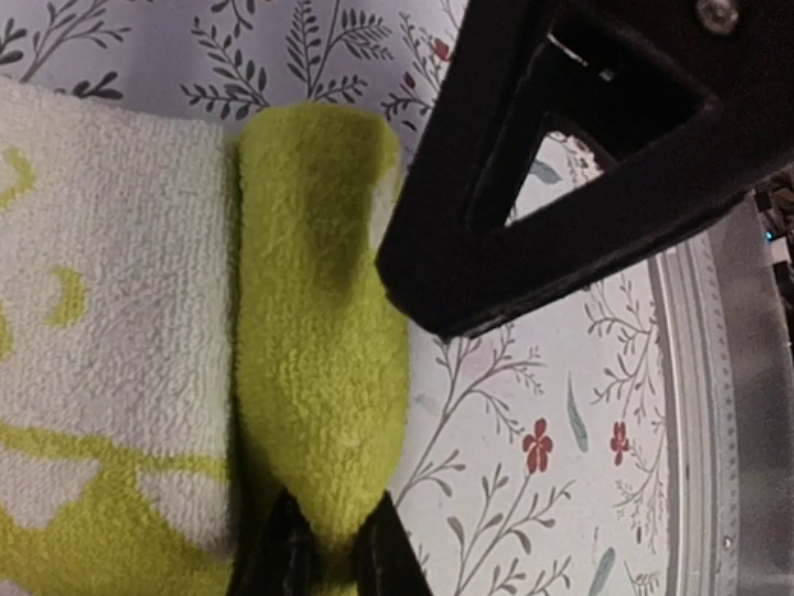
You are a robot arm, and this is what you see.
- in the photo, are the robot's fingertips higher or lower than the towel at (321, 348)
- Lower
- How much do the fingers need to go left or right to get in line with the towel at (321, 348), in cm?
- Left: 0.2 cm
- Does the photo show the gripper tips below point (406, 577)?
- No
